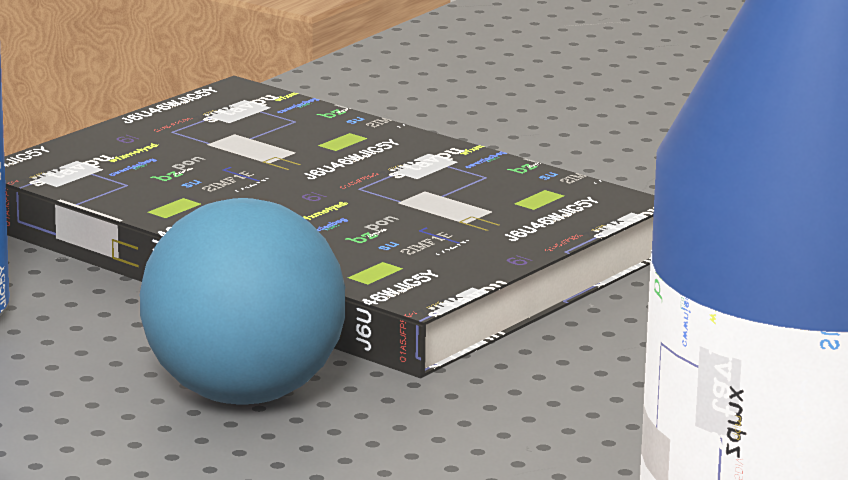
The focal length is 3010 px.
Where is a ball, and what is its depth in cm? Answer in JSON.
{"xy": [242, 301], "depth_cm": 80.1}
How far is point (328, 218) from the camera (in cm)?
92.1
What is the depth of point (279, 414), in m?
0.828
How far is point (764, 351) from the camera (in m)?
0.569
